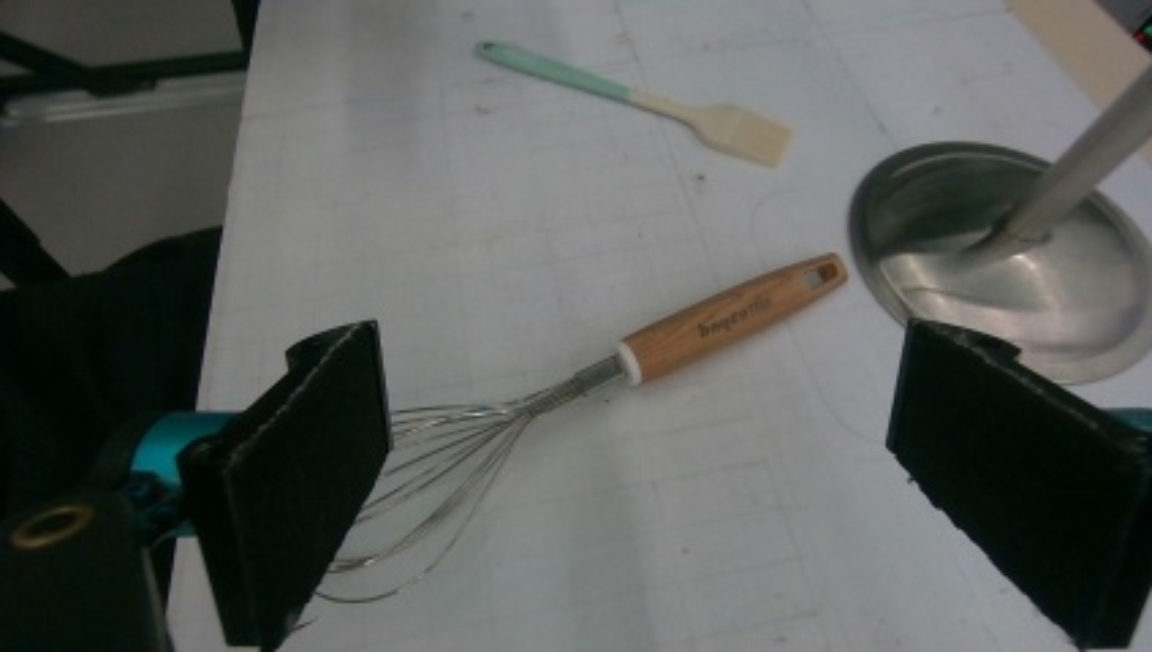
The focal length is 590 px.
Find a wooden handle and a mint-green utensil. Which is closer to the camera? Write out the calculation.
Wooden handle: pixel (753, 305), depth ≈ 26.0 cm
Mint-green utensil: pixel (737, 131), depth ≈ 33.0 cm
Comparison: 26.0 < 33.0
Closer to the camera: wooden handle
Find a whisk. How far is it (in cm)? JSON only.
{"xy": [455, 441], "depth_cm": 24.9}
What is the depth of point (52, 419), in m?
0.349
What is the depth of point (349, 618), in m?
0.216
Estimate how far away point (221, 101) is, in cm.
126.2
